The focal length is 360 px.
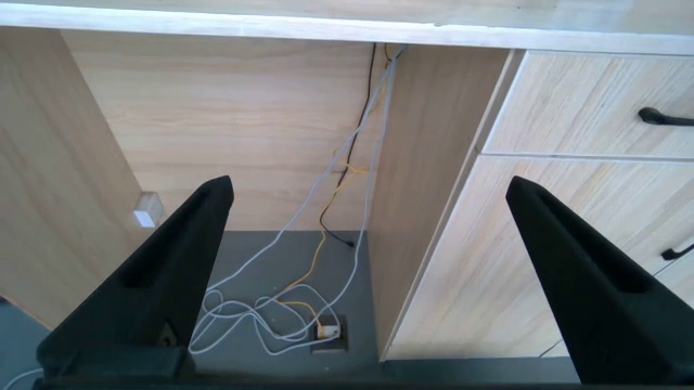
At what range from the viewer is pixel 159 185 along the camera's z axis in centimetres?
120.0

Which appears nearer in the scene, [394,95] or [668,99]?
[668,99]

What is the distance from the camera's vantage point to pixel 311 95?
0.961m

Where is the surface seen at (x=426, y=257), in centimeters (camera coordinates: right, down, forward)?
(13.4, 9.2, 61.9)

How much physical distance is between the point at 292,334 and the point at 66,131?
81.4cm

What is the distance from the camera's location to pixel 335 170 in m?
1.163

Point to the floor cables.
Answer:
(271,314)

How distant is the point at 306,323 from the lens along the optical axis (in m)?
1.173

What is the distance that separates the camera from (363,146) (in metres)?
1.081

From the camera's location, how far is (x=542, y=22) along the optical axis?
31.6 centimetres

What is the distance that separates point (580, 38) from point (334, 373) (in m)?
1.046

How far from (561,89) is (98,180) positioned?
3.507 ft

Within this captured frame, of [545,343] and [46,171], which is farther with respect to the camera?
[545,343]

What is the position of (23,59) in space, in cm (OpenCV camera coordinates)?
(-65.3, -29.2, 73.9)

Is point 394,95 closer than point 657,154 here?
No

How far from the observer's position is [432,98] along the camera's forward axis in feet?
2.036

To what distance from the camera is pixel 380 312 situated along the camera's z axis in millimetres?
1095

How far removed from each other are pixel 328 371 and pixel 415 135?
2.504 feet
